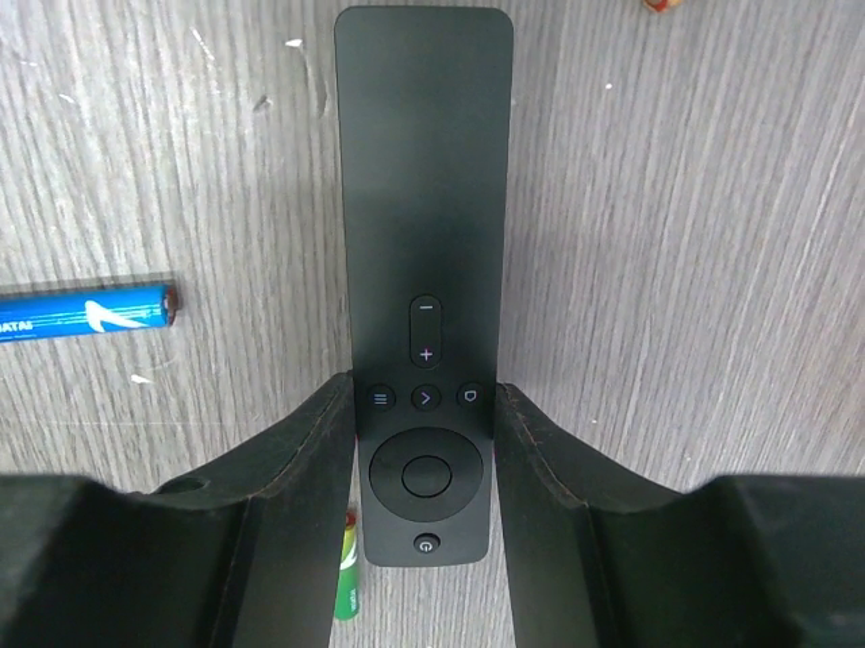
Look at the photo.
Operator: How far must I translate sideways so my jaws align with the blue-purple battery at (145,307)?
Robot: 0.066 m left.
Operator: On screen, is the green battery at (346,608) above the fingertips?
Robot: No.
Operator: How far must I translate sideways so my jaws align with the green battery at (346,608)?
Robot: 0.027 m left.
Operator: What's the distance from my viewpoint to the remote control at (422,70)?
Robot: 0.112 m.
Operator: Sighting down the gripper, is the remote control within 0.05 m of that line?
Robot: No.
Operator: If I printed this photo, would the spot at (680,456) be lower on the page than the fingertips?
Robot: Yes.
